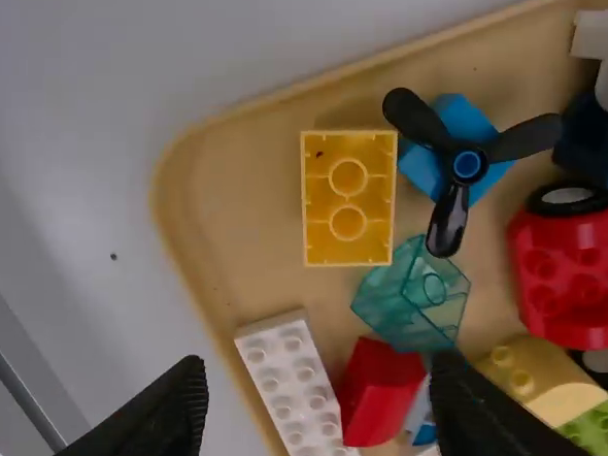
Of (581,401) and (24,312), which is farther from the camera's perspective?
(24,312)

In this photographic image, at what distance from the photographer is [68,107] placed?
0.521 ft

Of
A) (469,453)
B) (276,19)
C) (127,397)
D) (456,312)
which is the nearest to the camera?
(469,453)

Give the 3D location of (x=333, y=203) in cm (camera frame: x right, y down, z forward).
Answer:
(1.0, -0.9, 14.2)

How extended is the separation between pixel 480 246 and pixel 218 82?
127 mm

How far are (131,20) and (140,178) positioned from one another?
0.195ft

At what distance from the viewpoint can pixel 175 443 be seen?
0.078 meters

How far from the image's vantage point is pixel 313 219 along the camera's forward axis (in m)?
0.143

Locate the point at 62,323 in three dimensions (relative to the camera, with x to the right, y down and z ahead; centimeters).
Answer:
(-11.2, 4.4, 18.8)

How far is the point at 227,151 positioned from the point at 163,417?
0.111 meters

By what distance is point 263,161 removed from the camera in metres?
0.162

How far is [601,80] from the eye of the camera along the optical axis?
0.133 metres

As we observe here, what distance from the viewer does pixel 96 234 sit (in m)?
0.175

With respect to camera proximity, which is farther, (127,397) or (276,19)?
(127,397)

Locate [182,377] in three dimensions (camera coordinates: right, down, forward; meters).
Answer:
(-0.024, 0.029, 0.079)

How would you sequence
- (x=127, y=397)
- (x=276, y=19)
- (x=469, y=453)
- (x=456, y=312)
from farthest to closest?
(x=127, y=397) > (x=456, y=312) > (x=276, y=19) > (x=469, y=453)

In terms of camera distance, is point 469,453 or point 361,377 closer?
point 469,453

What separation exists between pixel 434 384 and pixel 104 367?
166 mm

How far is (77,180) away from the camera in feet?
0.550

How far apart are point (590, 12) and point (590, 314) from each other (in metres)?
0.110

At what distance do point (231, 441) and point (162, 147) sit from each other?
151 mm

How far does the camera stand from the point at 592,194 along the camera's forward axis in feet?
0.461

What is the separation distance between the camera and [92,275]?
181 millimetres
